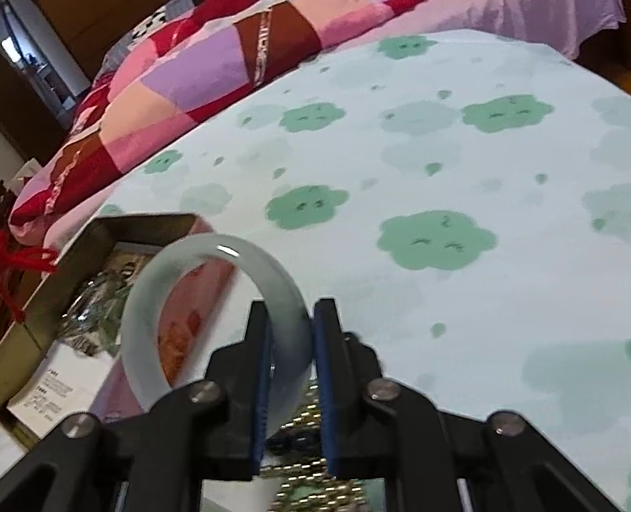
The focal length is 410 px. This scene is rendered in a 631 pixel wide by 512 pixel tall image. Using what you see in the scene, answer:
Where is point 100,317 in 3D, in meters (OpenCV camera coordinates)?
(-0.171, 0.054, 0.297)

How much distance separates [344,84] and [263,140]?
0.100 metres

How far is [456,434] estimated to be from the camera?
0.073 metres

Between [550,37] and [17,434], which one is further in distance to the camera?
[550,37]

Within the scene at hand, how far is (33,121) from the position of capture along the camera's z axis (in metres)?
3.027

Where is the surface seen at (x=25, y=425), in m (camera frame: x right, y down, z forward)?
(-0.216, 0.139, 0.237)

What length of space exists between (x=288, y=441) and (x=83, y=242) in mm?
265

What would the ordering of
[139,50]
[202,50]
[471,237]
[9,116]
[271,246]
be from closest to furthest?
[471,237] → [271,246] → [202,50] → [139,50] → [9,116]

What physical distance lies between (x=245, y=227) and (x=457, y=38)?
27.8 centimetres

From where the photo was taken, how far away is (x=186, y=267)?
5.37 inches

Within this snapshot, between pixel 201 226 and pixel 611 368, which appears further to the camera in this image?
pixel 201 226

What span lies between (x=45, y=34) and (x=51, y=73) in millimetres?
481

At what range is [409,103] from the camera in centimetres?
32.1

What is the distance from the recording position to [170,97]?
82.8 cm

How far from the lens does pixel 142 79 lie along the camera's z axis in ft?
2.860

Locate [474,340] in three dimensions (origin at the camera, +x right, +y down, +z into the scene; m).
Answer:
(0.076, 0.042, 0.183)

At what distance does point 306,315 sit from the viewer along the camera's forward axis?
119 millimetres

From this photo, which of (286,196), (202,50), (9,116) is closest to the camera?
(286,196)

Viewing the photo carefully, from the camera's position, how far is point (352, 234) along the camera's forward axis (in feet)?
0.860

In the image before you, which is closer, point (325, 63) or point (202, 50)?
point (325, 63)

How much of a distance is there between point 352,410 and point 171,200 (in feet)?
1.152

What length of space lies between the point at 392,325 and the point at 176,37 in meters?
1.097

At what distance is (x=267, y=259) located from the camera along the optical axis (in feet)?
0.409
